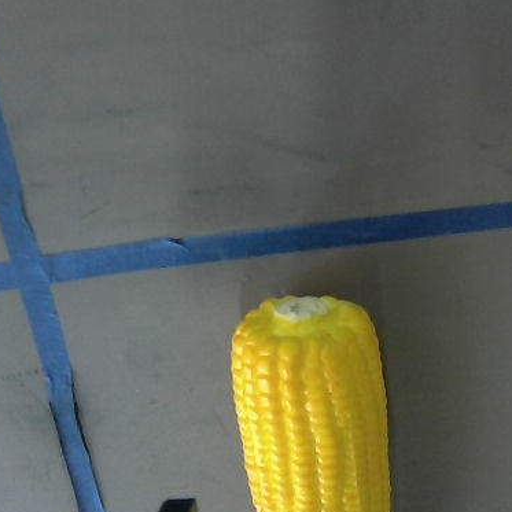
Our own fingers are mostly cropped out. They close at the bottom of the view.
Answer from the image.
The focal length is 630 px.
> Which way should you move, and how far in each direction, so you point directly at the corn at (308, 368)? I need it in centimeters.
Just 2cm left and 3cm up.
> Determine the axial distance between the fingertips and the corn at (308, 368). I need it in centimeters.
The corn at (308, 368): 4cm.
